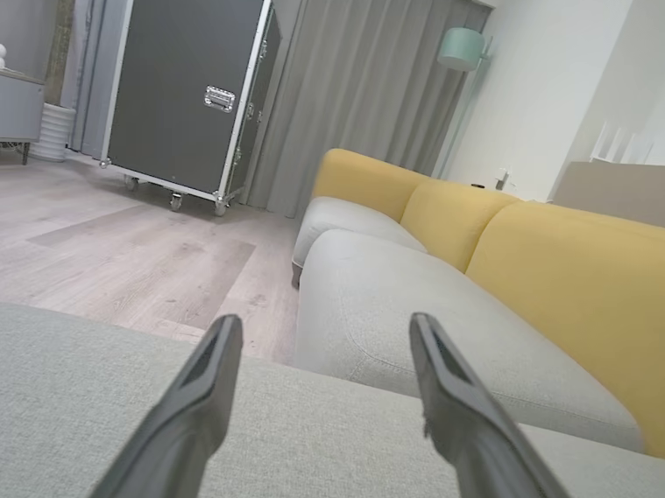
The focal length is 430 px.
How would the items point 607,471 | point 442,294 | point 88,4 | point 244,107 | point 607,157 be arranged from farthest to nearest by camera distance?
point 88,4, point 244,107, point 607,157, point 442,294, point 607,471

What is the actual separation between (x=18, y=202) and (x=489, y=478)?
2262 mm

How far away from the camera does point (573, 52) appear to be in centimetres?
209.9

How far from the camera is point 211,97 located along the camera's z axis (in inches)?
96.60

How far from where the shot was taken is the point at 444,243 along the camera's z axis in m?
1.995

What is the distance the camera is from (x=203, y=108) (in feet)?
8.084

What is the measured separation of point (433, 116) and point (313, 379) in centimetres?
357.7

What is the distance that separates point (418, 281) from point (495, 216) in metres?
0.785

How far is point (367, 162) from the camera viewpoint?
2903 millimetres

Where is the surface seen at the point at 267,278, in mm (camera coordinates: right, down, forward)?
(-291, 134, 1904)

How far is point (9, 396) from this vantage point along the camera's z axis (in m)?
0.268

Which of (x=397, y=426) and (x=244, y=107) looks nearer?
(x=397, y=426)

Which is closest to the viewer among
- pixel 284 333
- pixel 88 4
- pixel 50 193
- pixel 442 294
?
pixel 442 294

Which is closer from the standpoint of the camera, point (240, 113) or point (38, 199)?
point (38, 199)

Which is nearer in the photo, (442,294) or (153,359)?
(153,359)

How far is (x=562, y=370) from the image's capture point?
76.2cm

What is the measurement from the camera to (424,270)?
1232 mm

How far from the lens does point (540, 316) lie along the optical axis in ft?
3.832

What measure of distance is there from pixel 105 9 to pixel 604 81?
3355 millimetres

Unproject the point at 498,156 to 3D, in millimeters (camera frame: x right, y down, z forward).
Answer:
(955, -534, 2559)

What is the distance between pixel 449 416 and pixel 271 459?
9.46 inches

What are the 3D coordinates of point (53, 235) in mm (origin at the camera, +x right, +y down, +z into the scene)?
(-1053, -51, 1581)

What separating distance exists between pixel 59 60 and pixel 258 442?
10.808ft
